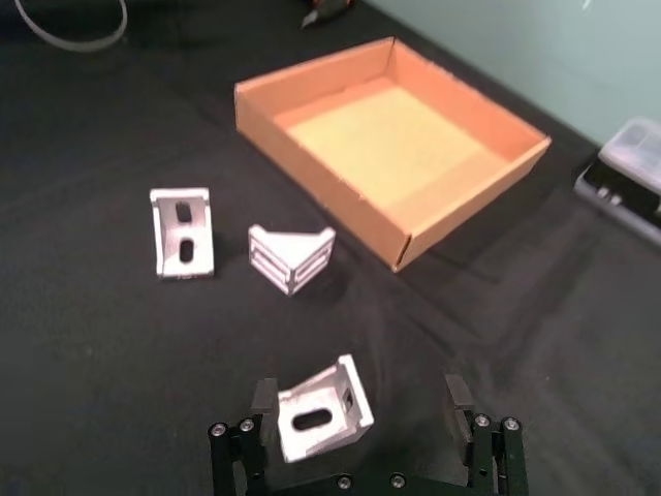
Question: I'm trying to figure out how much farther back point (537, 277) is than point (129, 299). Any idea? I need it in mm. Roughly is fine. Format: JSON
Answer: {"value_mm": 66}

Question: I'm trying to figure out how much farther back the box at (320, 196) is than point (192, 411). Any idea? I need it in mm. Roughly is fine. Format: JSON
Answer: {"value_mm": 101}

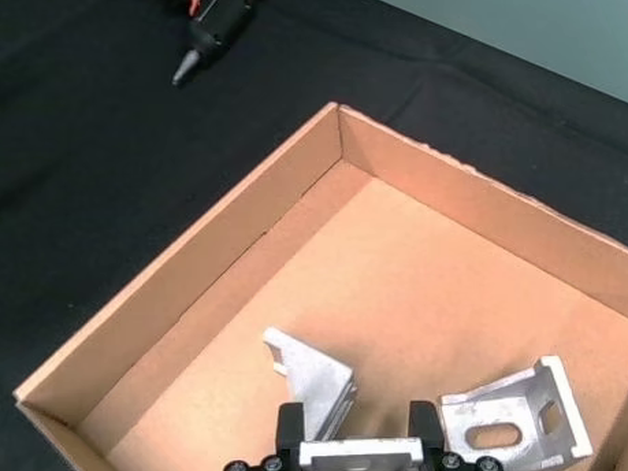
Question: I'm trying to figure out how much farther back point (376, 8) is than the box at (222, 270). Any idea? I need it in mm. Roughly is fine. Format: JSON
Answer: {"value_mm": 116}

